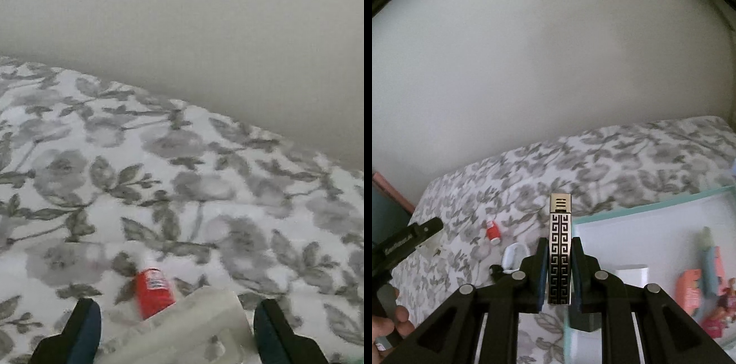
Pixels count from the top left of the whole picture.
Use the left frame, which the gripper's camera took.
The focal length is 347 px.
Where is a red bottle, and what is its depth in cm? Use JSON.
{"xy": [152, 285], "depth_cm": 27.8}
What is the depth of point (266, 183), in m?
0.393
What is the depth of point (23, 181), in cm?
35.5
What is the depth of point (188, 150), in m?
0.411
